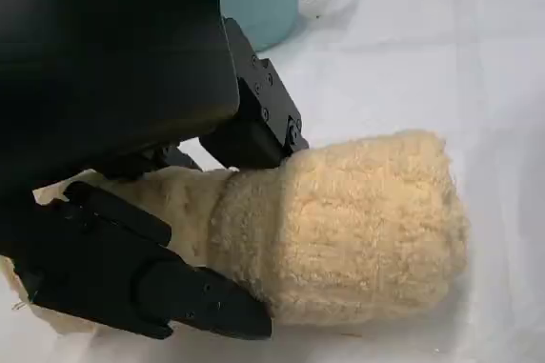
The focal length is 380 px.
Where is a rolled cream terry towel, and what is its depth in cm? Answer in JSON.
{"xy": [354, 230], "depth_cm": 11.4}
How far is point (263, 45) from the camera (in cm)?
28.6
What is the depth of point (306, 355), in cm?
14.4
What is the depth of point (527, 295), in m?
0.129
